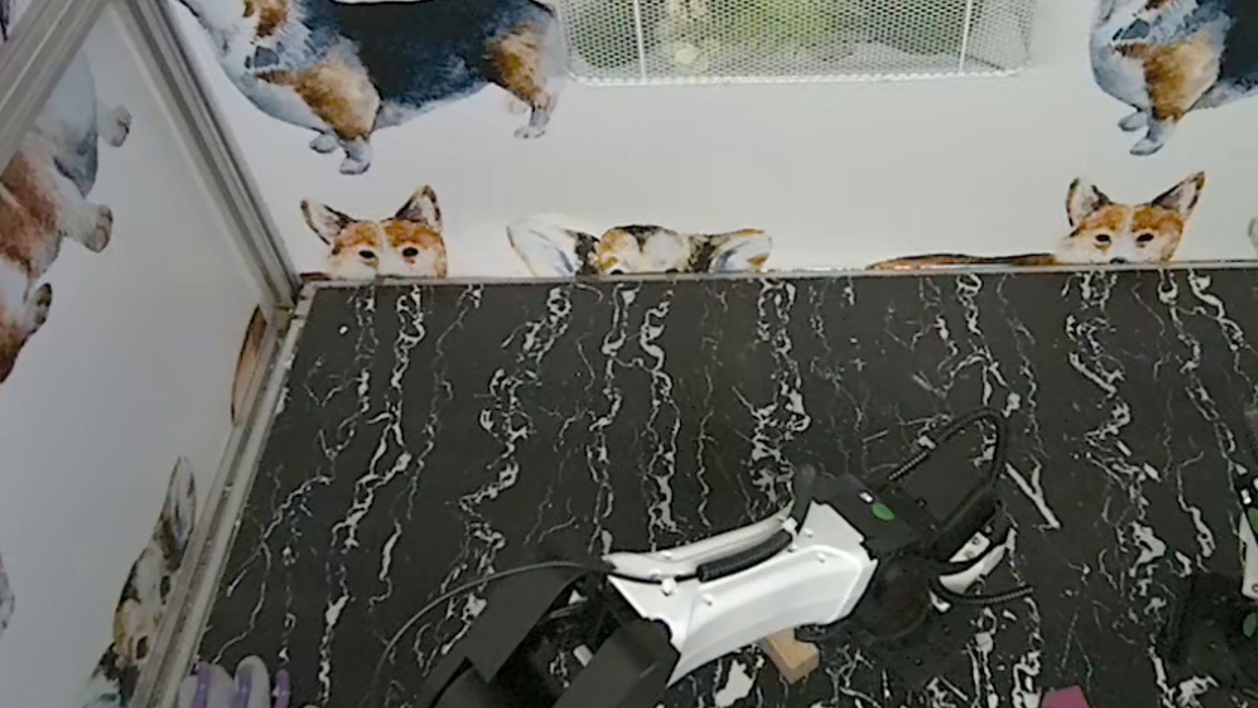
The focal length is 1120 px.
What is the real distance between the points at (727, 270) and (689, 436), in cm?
25.1
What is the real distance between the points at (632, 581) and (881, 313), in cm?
71.7
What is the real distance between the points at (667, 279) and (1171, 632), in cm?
70.7
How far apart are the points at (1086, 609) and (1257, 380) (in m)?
0.341
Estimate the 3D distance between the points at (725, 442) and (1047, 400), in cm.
32.9
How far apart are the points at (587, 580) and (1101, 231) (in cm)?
88.3
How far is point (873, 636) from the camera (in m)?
0.804
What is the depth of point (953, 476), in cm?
78.2
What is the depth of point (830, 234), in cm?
126.3
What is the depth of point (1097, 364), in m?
1.164
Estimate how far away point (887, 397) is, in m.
1.144
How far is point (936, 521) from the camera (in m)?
0.744
